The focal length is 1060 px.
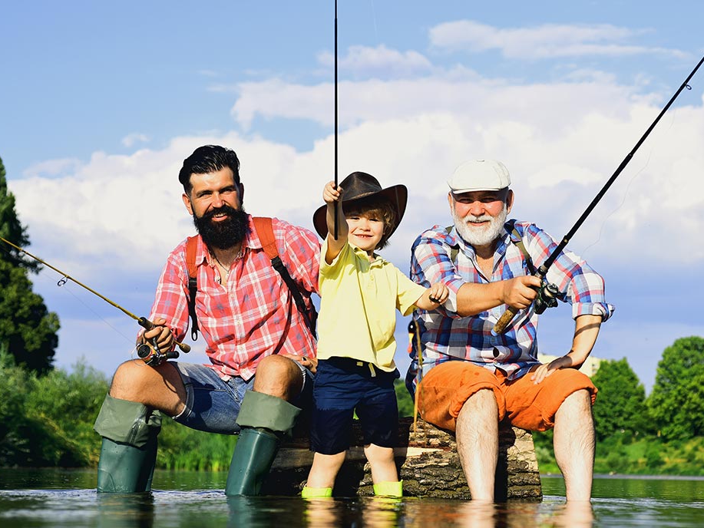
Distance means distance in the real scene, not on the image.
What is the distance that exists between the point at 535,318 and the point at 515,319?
17 centimetres

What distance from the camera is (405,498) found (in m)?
6.20

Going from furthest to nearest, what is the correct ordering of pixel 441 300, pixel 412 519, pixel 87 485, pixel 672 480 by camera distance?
pixel 672 480 → pixel 87 485 → pixel 441 300 → pixel 412 519

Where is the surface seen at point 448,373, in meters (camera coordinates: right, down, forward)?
(0.56, 0.63, 6.13)

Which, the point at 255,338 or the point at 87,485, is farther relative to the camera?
the point at 87,485

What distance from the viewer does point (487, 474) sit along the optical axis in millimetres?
5742

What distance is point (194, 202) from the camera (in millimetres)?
6657

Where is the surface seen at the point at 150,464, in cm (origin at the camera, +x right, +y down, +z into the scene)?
(-121, 120, 637)

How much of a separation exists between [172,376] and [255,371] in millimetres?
490

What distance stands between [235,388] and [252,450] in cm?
63

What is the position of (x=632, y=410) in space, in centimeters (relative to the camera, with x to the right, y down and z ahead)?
(1335, 695, 5038)

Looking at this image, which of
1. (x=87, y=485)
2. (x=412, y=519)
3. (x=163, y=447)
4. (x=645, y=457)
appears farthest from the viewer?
(x=645, y=457)

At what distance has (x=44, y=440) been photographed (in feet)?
90.1

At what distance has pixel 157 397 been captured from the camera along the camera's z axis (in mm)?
6201

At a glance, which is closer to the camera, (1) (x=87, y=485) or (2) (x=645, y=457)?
(1) (x=87, y=485)

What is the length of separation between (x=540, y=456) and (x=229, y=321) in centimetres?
3661

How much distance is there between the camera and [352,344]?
18.9ft

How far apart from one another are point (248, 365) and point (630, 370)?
159 feet

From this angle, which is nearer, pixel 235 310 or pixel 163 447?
pixel 235 310

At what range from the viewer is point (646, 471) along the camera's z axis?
3928 cm

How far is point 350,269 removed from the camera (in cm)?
592

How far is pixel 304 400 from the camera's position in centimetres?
626

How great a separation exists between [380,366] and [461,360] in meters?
0.81
